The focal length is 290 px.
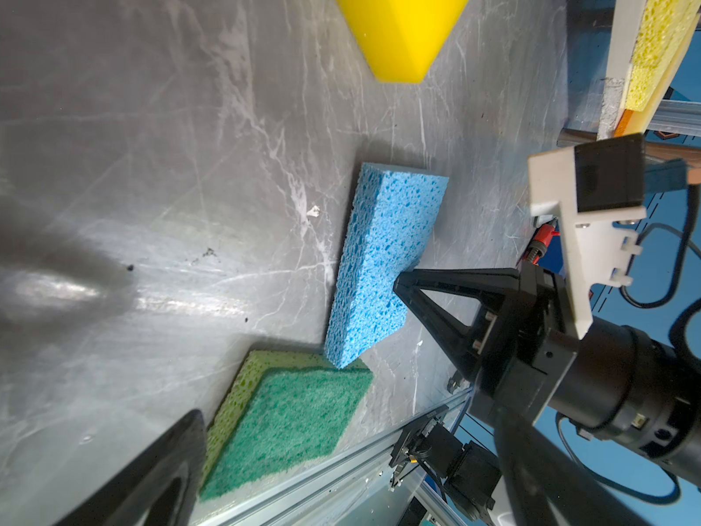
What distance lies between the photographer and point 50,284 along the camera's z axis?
0.09m

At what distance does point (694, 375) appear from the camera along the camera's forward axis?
0.15 metres

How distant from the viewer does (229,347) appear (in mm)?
148

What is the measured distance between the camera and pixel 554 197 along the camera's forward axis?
5.77 inches

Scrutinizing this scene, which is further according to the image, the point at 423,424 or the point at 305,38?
the point at 423,424

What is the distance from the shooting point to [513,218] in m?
0.42

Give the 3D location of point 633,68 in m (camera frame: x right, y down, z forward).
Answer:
(0.234, -0.150, 0.241)

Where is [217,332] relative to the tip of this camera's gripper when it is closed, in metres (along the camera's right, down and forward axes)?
(-0.062, -0.019, 0.044)

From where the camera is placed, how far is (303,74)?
0.385 ft

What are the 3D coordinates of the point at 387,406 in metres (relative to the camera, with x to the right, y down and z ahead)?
(0.044, 0.162, 0.358)

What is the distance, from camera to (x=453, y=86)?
191 millimetres

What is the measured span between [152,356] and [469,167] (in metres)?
0.25

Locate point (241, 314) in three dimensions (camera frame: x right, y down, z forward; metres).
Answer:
(-0.053, 0.023, 0.144)

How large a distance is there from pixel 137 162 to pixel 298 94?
6.3 cm

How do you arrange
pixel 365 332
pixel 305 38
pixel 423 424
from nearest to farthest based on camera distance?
pixel 305 38
pixel 365 332
pixel 423 424

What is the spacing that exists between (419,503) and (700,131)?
104.0 cm

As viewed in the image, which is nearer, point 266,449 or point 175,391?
point 175,391

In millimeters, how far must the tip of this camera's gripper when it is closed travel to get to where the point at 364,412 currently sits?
235

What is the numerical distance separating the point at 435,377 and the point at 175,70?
1.539 feet

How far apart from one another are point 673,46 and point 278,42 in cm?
36.4

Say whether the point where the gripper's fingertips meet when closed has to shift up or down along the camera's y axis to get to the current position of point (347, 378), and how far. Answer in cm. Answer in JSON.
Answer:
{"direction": "down", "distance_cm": 2.8}

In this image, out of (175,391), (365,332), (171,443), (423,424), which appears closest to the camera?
(171,443)

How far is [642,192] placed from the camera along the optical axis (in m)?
0.14

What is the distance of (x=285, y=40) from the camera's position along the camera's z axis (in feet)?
0.35

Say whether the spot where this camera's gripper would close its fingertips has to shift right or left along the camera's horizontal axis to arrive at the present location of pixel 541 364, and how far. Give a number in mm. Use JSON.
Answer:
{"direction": "right", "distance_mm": 93}

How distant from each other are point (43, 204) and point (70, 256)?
16mm
